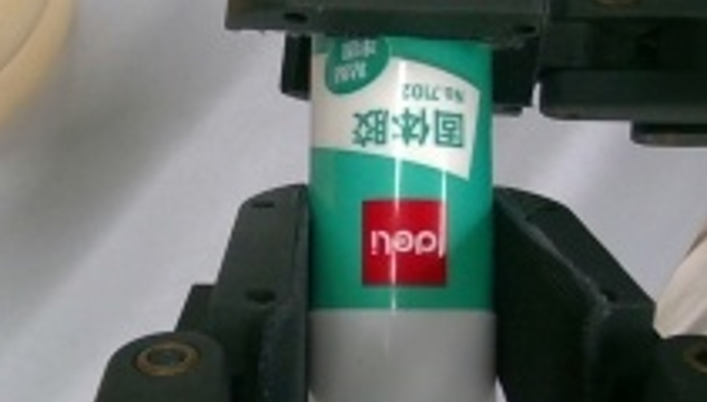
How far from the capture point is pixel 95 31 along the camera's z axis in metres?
0.22

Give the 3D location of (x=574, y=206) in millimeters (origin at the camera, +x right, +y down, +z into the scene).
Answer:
(79, 2, 261)

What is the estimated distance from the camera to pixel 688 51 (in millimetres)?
119

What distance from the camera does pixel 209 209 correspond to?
0.22 metres

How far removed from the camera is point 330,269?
0.09 metres

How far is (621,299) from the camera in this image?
7.6cm

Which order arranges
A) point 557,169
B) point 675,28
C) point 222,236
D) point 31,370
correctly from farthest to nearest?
point 557,169 → point 222,236 → point 31,370 → point 675,28

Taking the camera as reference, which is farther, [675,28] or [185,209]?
[185,209]

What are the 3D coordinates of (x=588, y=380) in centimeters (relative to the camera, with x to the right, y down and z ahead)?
(2.5, 1.9, 7.6)

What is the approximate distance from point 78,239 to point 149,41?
6.4 cm

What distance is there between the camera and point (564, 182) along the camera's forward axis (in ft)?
0.86

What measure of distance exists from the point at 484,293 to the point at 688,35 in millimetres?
62

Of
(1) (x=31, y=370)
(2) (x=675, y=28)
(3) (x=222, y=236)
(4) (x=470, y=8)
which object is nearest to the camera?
(4) (x=470, y=8)

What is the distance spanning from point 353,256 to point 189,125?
0.492 feet

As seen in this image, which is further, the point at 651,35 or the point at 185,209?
the point at 185,209

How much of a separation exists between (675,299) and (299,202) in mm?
256

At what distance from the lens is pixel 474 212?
8.9 centimetres

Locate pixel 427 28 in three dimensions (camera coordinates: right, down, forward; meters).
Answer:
(0.008, -0.019, 0.080)

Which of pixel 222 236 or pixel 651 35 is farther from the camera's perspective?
pixel 222 236

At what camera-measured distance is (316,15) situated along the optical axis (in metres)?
0.09

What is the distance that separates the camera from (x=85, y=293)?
20.8 centimetres

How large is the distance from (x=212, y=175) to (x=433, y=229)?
15.0cm
